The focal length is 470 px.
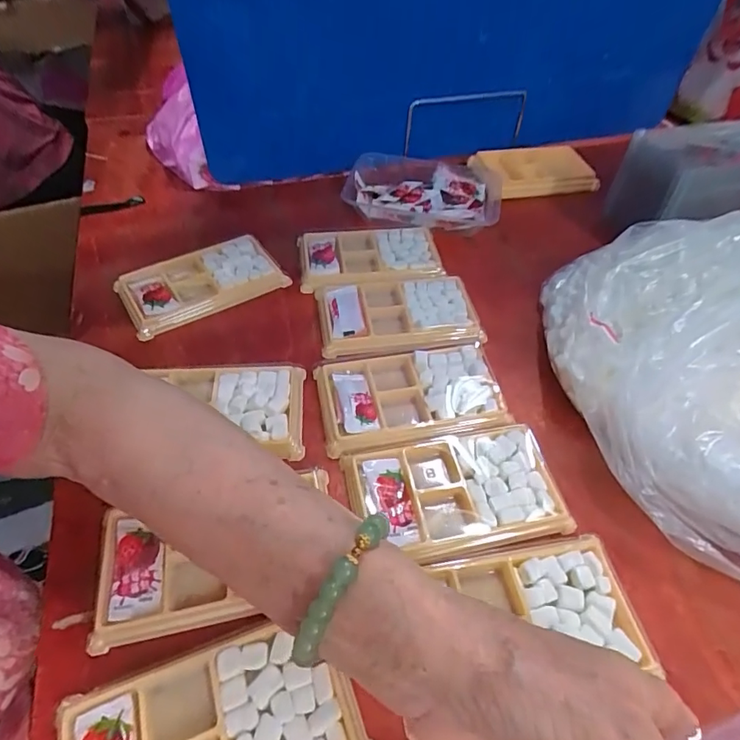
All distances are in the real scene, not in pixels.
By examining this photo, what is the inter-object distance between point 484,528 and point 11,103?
3.203ft

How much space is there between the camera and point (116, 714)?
8.92 inches

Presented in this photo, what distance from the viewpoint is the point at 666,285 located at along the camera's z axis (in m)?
0.36

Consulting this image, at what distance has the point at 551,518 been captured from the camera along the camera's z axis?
300mm

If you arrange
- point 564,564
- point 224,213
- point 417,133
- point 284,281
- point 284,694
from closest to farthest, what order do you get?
point 284,694
point 564,564
point 284,281
point 224,213
point 417,133

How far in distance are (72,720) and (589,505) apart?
1.033 ft

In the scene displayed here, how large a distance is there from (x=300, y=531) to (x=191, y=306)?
27.9 centimetres

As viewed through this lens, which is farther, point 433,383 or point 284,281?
point 284,281

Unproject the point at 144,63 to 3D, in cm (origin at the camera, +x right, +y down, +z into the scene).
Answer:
(-42.9, -58.5, 90.3)

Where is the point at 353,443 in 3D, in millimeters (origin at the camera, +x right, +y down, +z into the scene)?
(-12, 51, 329)

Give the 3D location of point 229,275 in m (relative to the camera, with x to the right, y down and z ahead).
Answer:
(-0.130, -0.087, 0.438)

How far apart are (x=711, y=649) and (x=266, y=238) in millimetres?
497

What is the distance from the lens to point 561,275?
0.44 meters

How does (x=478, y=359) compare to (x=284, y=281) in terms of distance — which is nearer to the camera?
(x=478, y=359)

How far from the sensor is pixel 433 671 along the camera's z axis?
163 mm

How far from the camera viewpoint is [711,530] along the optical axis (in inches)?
11.48

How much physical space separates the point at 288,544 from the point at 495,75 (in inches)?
20.63

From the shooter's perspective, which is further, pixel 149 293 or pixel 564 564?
pixel 149 293

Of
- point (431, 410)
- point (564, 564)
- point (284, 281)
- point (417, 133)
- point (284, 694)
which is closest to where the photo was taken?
point (284, 694)

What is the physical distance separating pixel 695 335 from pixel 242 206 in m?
0.45

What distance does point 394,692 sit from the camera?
17.5cm

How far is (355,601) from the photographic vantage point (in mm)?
181

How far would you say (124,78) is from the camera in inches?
29.21
